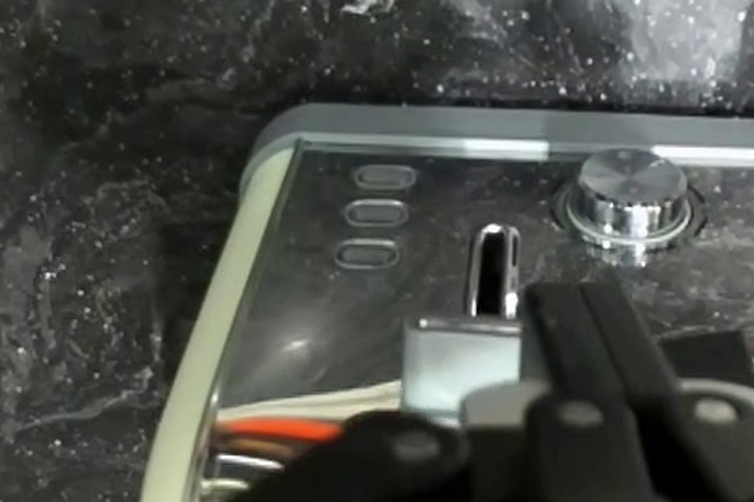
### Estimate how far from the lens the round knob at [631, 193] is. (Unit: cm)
29.4cm

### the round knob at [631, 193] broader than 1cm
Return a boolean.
true

